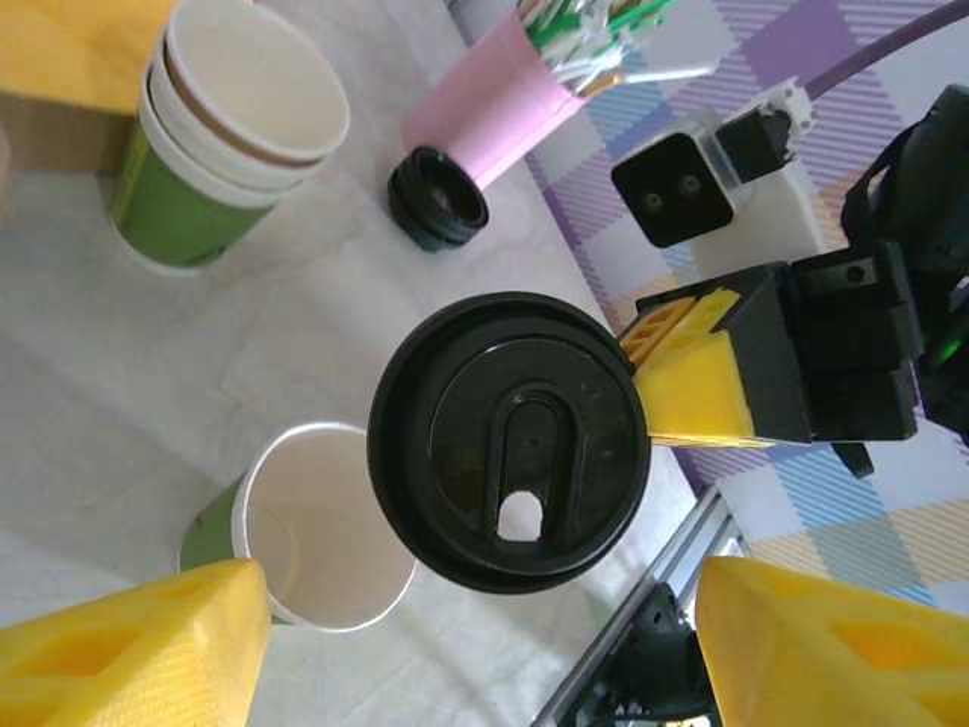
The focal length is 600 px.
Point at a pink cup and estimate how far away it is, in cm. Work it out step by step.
Location: (500, 102)
Opposite edges: (453, 69), (523, 155)
Size in the image = √((523 − 453)² + (155 − 69)²) = 111 px
True size ≈ 9.8 cm
Distance from the camera = focal length × true size ÷ size in the image = 600 × 9.8 ÷ 111 = 53.0 cm
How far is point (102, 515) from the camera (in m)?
0.29
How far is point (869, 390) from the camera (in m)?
0.20
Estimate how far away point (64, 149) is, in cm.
32.0
